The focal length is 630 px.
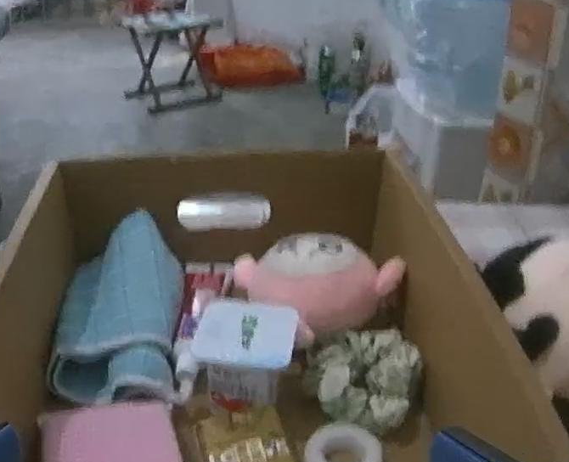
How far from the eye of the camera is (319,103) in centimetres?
228.5

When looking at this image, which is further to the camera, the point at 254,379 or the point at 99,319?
the point at 99,319

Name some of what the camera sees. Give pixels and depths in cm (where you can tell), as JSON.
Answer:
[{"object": "folded blue cloth", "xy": [114, 307], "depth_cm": 44.2}, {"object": "gold packet", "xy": [250, 456], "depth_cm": 34.5}, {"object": "folding stool", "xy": [170, 24], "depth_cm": 213.5}, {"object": "green scrunchie", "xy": [364, 371], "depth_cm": 42.1}, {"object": "tape roll", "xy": [343, 456], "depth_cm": 37.9}, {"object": "water bottle pack", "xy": [466, 1]}]

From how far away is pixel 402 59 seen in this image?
83.38 inches

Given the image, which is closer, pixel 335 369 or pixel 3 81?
pixel 335 369

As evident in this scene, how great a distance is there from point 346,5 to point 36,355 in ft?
7.88

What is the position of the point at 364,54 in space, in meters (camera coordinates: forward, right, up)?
(2.378, 0.314, 0.678)

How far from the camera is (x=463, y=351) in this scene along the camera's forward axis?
35.5cm

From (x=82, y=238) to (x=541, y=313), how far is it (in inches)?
14.47

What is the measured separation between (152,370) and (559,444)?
0.842 ft

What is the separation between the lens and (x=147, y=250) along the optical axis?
0.49 metres

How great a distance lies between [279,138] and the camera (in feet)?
6.40

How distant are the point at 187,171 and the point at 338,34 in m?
2.12

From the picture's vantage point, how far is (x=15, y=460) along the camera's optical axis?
12.0cm

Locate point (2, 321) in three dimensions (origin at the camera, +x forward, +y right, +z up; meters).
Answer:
(0.340, -0.162, -0.051)

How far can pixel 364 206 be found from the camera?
1.784ft

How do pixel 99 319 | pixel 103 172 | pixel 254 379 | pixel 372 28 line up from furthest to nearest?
pixel 372 28, pixel 103 172, pixel 99 319, pixel 254 379

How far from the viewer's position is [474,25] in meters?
1.06
